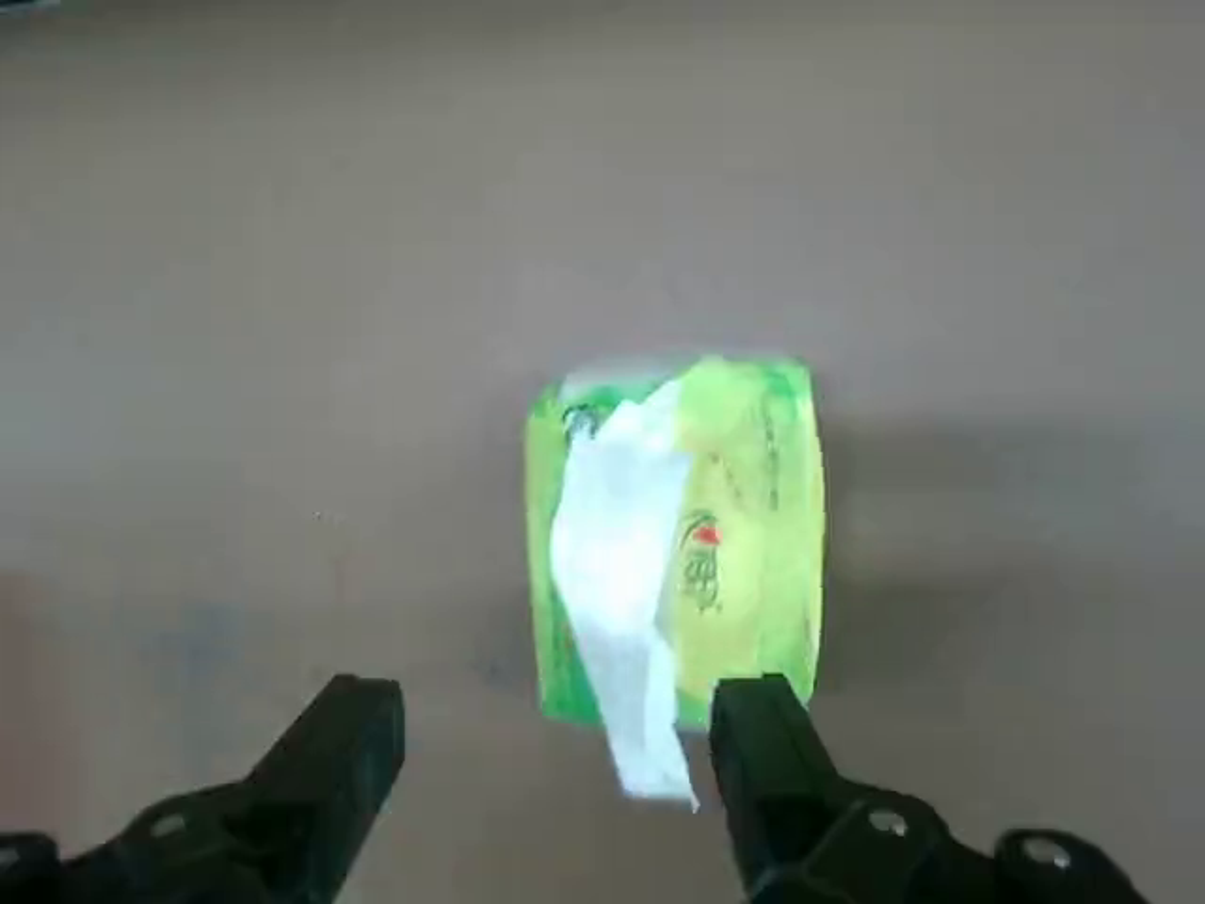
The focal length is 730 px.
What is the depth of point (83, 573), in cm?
36.5
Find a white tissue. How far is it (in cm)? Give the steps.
Location: (618, 545)
Edge pixels: (618, 407), (626, 791)
Size in pixels = sqrt((626 - 618)**2 + (791 - 407)**2) = 384 px
Physical size ~ 12.8 cm
Depth = focal length * physical size / size in pixels = 730 * 12.8 / 384 = 24.3 cm
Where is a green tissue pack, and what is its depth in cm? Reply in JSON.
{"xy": [706, 545], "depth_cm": 25.1}
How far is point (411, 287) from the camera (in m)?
0.326
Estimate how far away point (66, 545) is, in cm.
36.6
